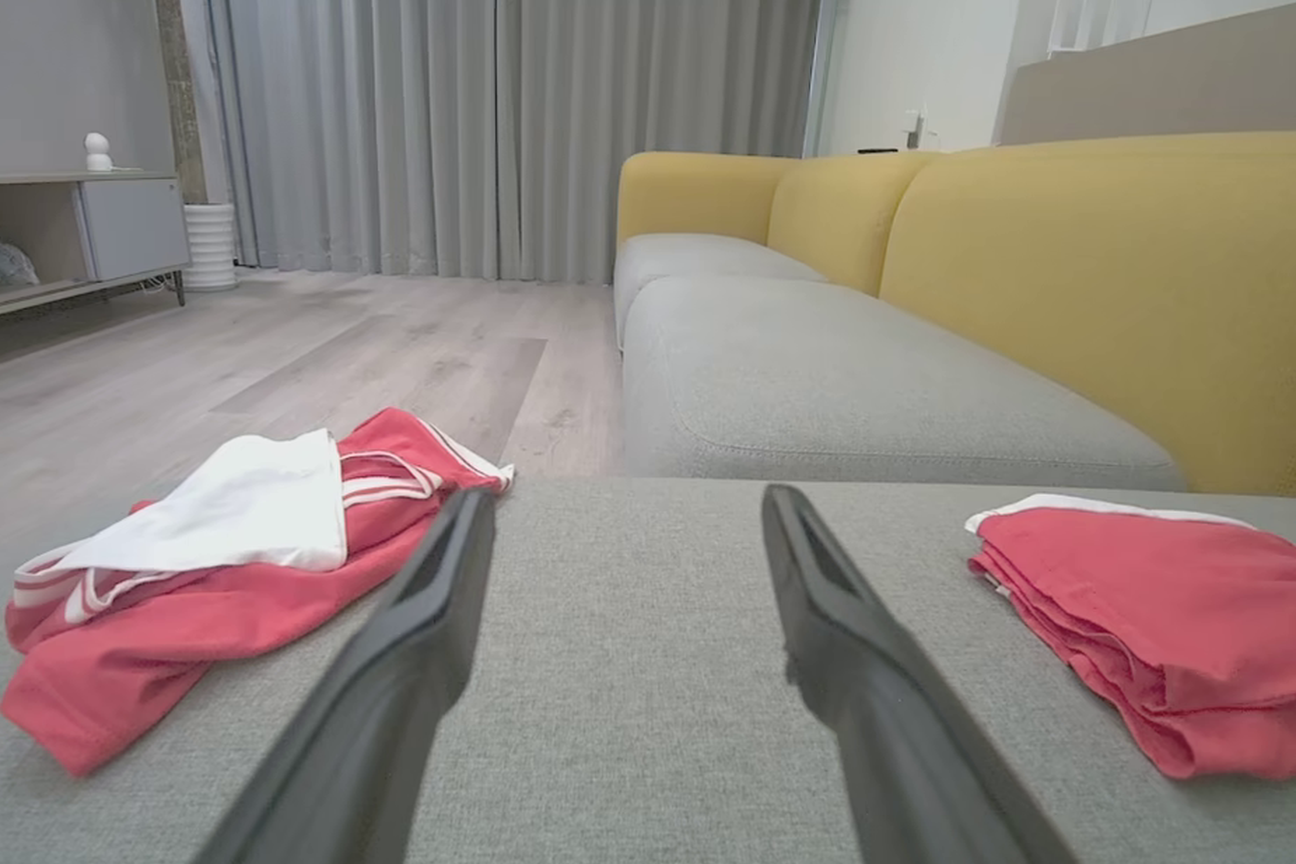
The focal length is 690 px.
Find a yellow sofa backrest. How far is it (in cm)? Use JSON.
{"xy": [1256, 280], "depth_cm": 68.0}
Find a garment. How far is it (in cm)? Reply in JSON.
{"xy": [185, 588], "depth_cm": 29.8}
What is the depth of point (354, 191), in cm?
347.0
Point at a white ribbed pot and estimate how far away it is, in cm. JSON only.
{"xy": [210, 273], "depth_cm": 287.9}
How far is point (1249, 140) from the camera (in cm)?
75.3
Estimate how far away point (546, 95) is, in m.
3.356
